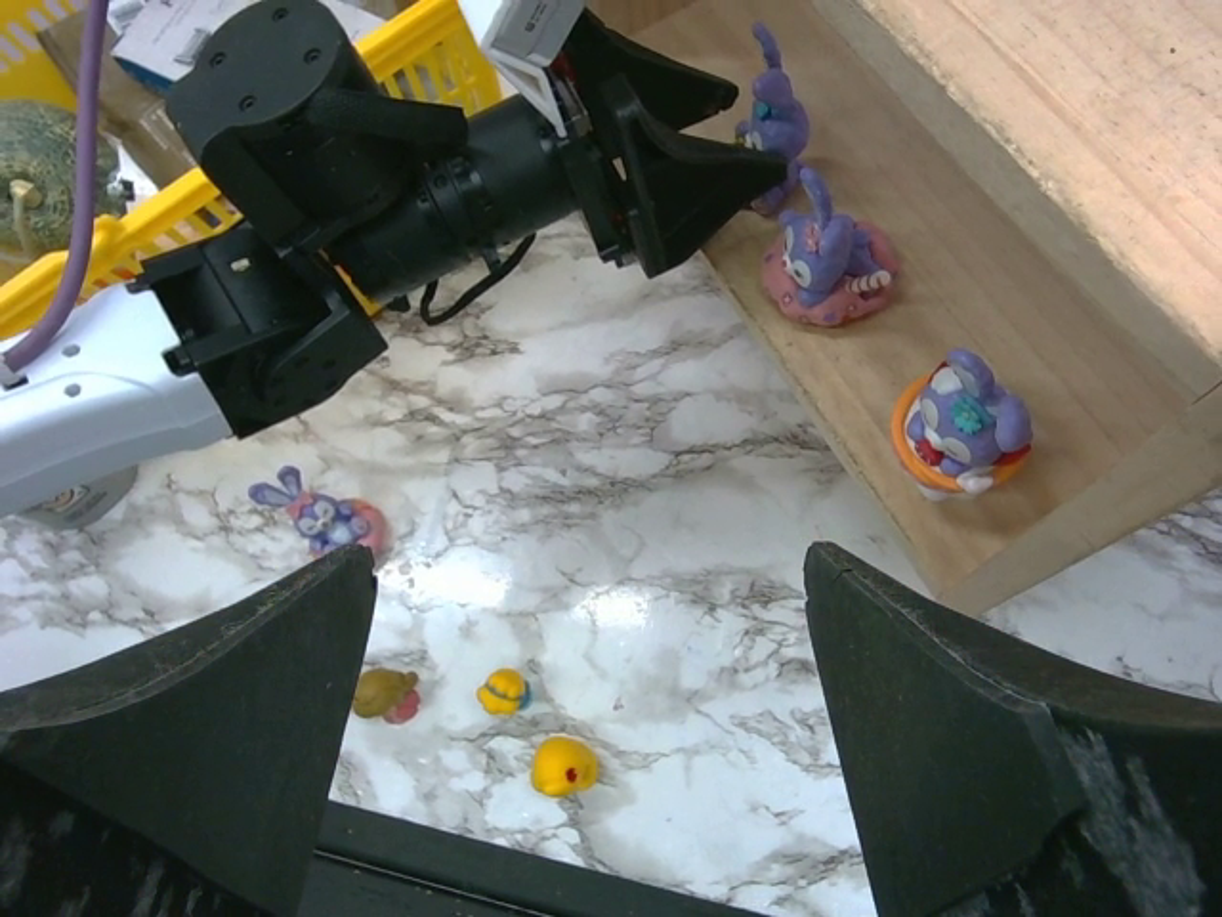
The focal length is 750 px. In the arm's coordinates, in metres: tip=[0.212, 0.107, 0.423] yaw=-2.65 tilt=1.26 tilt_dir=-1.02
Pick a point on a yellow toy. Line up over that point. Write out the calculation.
Yellow toy: pixel (566, 765)
Going straight down, the gripper lands at: (713, 706)
Offset right in the picture ≈ -0.094 m
Offset up in the picture ≈ -0.037 m
Picture right, in the arm's axes = (cos(yaw), sin(yaw)) = (cos(-2.65), sin(-2.65)) = (-0.882, -0.472)
Picture up, in the arm's axes = (-sin(yaw), cos(yaw)) = (0.472, -0.882)
Move = offset right × picture right + offset up × picture up = -0.094 × (-0.882, -0.472) + (-0.037) × (0.472, -0.882) = (0.065, 0.077) m
Goal = tip + move = (0.212, 0.107) + (0.065, 0.077) = (0.277, 0.184) m
Length of the move = √(0.065² + 0.077²) = 0.101 m
Lined up before the move (within 0.02 m)? 0.101 ≥ 0.02, so no
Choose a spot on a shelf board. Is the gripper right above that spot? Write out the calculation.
Shelf board: pixel (982, 291)
Going straight down, the gripper lands at: (713, 706)
Offset right in the picture ≈ 0.156 m
Offset up in the picture ≈ 0.177 m
Picture right, in the arm's axes = (cos(yaw), sin(yaw)) = (cos(-2.65), sin(-2.65)) = (-0.882, -0.472)
Picture up, in the arm's axes = (-sin(yaw), cos(yaw)) = (0.472, -0.882)
Move = offset right × picture right + offset up × picture up = 0.156 × (-0.882, -0.472) + 0.177 × (0.472, -0.882) = (-0.054, -0.230) m
Goal = tip + move = (0.212, 0.107) + (-0.054, -0.230) = (0.158, -0.123) m
Length of the move = √((-0.054)² + (-0.230)²) = 0.236 m
Lined up (within 0.02 m)? 0.236 ≥ 0.02, so no
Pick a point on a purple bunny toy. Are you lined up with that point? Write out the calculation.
Purple bunny toy: pixel (778, 128)
Going straight down, the gripper lands at: (713, 706)
Offset right in the picture ≈ 0.062 m
Offset up in the picture ≈ 0.245 m
Picture right, in the arm's axes = (cos(yaw), sin(yaw)) = (cos(-2.65), sin(-2.65)) = (-0.882, -0.472)
Picture up, in the arm's axes = (-sin(yaw), cos(yaw)) = (0.472, -0.882)
Move = offset right × picture right + offset up × picture up = 0.062 × (-0.882, -0.472) + 0.245 × (0.472, -0.882) = (0.061, -0.245) m
Goal = tip + move = (0.212, 0.107) + (0.061, -0.245) = (0.273, -0.138) m
Length of the move = √(0.061² + (-0.245)²) = 0.252 m
Lined up (within 0.02 m)? 0.252 ≥ 0.02, so no
